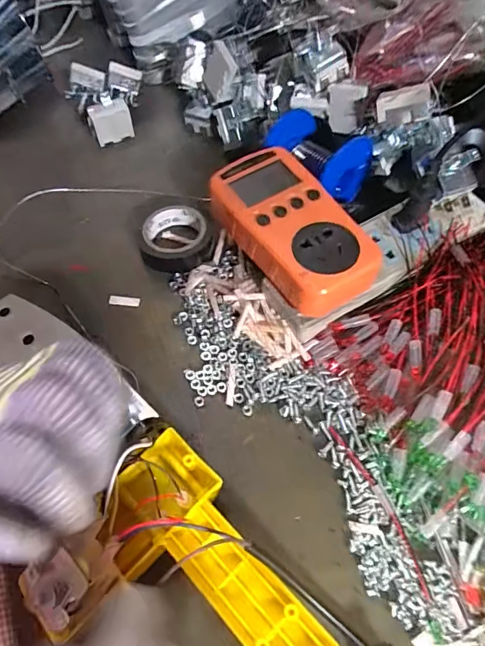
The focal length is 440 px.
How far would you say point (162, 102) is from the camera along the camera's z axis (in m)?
0.43

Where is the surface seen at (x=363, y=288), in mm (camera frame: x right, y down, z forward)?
(78, -22, 289)

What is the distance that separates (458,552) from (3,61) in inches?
21.14

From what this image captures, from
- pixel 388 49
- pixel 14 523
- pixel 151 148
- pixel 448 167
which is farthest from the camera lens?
pixel 151 148

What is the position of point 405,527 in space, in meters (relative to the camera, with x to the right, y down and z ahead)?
(0.098, 0.124, 0.265)

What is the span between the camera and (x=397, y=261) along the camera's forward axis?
321mm

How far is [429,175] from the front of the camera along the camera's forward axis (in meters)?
0.30

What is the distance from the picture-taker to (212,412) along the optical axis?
0.30 meters

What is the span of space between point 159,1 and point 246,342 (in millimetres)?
352

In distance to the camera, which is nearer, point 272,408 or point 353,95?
point 272,408

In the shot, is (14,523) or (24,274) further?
(24,274)

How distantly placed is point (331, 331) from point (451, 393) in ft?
0.28

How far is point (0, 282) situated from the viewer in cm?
34.3

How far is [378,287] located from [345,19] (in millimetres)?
254

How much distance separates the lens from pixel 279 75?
1.332 ft

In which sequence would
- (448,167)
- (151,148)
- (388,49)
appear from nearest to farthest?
1. (448,167)
2. (388,49)
3. (151,148)

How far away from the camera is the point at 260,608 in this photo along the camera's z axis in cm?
22.7

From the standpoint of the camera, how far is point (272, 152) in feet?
1.06

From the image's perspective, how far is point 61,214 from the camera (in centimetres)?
37.9

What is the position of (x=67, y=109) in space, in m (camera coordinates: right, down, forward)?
(-0.181, -0.220, 0.451)

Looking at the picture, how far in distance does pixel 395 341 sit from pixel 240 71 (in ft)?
0.88

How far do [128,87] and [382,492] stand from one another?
0.41 meters

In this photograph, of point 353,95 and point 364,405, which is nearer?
point 364,405
